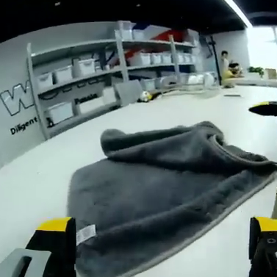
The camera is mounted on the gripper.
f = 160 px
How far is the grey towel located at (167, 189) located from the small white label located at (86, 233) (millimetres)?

151 mm

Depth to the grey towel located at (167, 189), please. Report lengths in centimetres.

25.0 cm

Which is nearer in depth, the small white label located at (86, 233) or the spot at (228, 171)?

the small white label located at (86, 233)

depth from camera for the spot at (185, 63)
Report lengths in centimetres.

359.4 cm

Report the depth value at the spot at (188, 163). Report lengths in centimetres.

28.4 cm

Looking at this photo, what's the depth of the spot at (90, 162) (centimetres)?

44.4 cm

